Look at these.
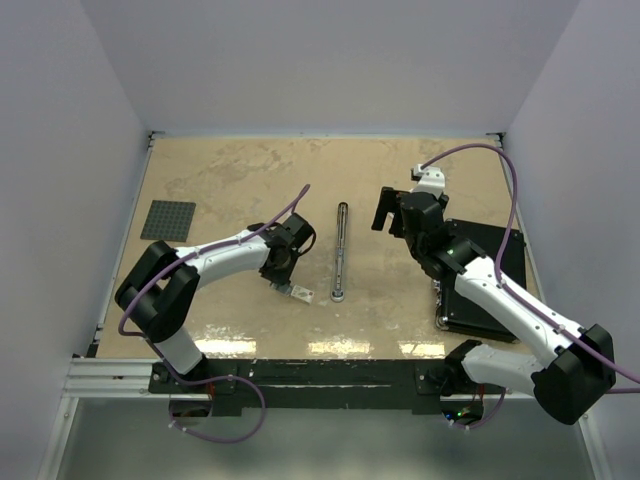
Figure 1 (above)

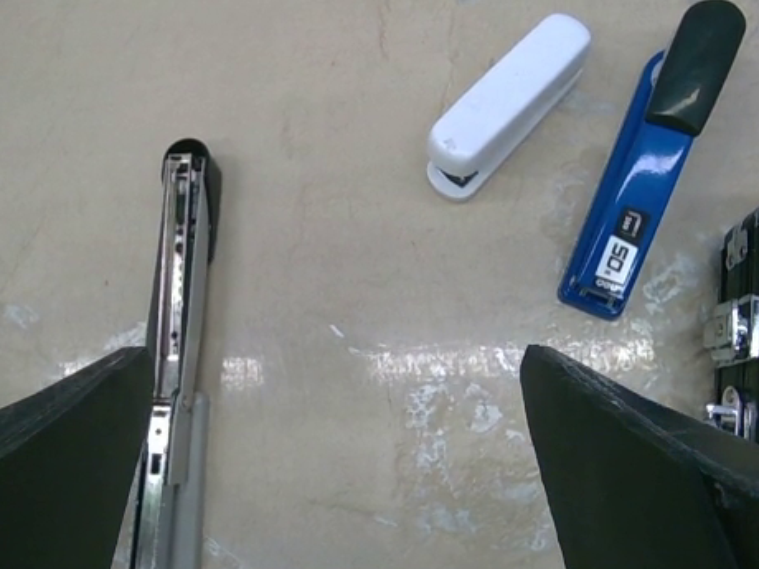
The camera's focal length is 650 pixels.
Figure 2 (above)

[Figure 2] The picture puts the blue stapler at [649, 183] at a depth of 12 inches.
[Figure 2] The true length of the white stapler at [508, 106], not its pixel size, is 4 inches.
